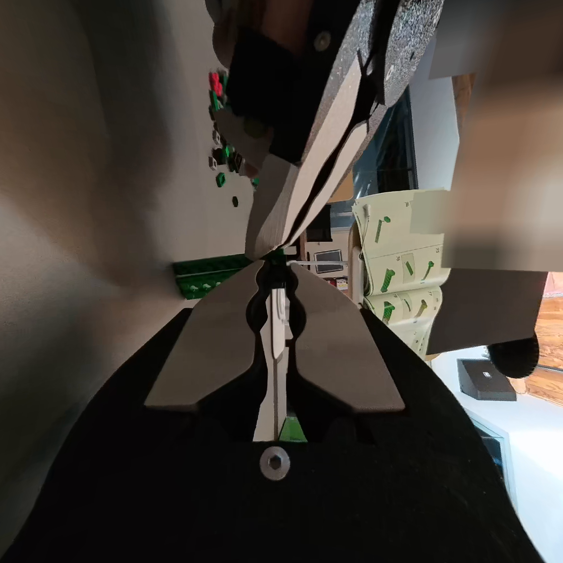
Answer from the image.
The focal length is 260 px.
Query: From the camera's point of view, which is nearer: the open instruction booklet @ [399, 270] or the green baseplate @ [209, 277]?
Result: green baseplate
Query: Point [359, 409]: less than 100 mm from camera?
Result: yes
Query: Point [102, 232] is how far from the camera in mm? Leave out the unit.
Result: 99
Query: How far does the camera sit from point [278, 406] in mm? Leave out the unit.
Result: 508
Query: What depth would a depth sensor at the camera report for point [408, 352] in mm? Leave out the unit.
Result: 78
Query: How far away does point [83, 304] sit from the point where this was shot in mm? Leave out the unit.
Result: 89
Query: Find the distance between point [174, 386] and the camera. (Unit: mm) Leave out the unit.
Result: 66
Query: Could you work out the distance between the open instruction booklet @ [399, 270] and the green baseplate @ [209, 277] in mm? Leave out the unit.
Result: 413
